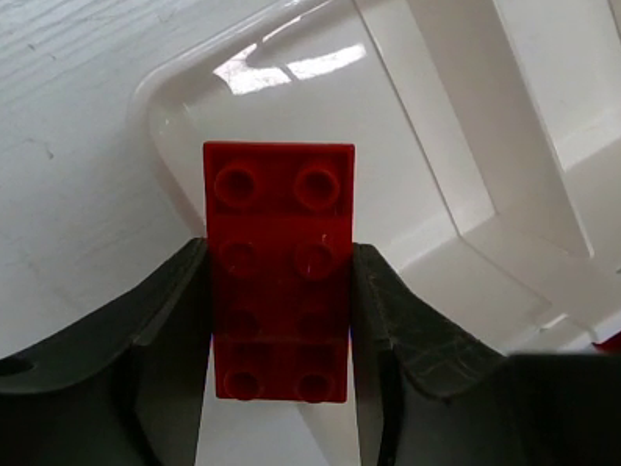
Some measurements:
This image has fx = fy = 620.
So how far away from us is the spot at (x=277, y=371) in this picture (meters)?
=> ~0.145 m
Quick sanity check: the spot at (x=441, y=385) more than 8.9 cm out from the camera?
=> nope
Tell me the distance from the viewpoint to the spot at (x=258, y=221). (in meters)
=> ~0.131 m
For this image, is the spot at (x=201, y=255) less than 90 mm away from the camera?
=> nope
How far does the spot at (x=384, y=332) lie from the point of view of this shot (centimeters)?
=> ~9.1 cm
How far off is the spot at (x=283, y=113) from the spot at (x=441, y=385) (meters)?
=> ~0.193 m
